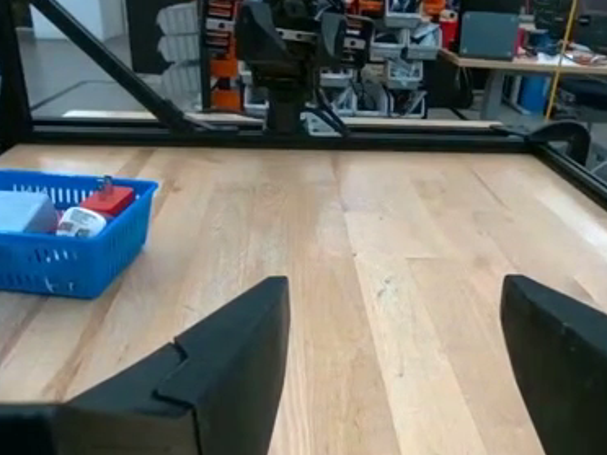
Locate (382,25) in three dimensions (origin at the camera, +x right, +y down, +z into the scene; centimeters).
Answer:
(33.4, -85.4, 216.4)

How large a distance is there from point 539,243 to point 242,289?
28.4 cm

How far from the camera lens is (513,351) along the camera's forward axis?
0.097 m

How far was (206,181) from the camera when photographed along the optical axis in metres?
0.617

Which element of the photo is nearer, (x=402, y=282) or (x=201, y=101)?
(x=402, y=282)

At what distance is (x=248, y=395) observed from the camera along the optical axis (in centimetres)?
7.8

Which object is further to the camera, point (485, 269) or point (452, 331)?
point (485, 269)

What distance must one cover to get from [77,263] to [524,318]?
0.344 meters

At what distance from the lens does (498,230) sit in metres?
0.514

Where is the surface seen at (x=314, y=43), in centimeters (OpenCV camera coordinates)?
(1.1, -19.3, 54.2)

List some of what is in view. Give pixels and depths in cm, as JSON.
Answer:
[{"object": "blue tray", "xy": [33, 242], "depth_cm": 36.8}]

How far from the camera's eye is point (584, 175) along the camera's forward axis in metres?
0.629

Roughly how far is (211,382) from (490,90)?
2.604 metres

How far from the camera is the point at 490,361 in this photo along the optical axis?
1.118ft

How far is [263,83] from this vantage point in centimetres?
70.6

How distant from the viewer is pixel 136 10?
3.672m

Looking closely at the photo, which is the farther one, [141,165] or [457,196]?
[141,165]

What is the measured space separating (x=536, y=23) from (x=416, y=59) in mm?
1115
